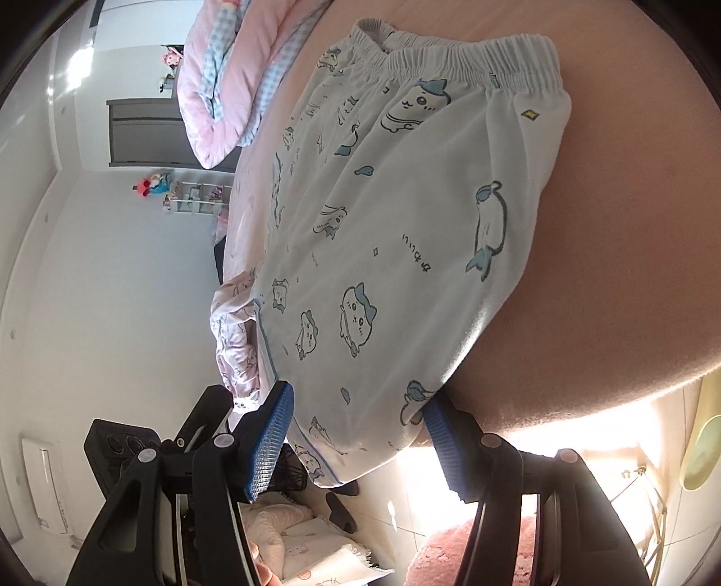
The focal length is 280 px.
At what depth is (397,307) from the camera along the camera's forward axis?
132 mm

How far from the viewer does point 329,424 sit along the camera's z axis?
0.189 m

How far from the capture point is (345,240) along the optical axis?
0.583 ft

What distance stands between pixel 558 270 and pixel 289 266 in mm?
237

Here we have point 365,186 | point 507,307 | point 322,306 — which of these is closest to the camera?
point 507,307

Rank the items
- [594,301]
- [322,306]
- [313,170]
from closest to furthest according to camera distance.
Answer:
1. [594,301]
2. [322,306]
3. [313,170]

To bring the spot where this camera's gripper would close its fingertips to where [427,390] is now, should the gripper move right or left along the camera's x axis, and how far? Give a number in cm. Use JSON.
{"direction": "right", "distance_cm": 2.6}

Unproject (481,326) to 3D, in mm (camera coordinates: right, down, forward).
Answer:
(40, 3, 89)

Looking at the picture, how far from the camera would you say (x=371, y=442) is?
0.154 m

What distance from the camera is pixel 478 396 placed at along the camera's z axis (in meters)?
0.102

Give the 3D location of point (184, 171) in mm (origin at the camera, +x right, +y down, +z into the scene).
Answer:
(-1784, -1465, 2150)

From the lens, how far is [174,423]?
161.6 cm

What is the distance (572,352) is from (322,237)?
184 mm

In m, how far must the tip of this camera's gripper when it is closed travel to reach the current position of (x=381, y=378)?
0.015

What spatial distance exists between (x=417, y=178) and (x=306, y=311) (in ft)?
0.483

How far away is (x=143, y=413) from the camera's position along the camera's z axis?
1.502 metres

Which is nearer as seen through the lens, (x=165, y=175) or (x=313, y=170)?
(x=313, y=170)

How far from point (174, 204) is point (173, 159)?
22.41 inches

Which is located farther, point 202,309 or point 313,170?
point 202,309

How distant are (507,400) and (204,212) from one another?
9.234 ft

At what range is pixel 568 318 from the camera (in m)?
0.072

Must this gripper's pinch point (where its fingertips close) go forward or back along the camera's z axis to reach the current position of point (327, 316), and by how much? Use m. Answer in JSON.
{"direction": "forward", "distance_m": 0.068}

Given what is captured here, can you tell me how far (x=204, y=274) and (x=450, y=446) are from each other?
246.6cm

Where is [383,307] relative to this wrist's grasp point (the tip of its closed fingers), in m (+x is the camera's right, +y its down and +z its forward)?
(0.010, -0.041, 0.012)

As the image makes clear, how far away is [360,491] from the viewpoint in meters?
1.027

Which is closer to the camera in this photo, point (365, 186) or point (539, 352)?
point (539, 352)

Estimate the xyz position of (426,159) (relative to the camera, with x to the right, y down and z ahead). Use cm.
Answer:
(2.9, -6.9, 10.7)
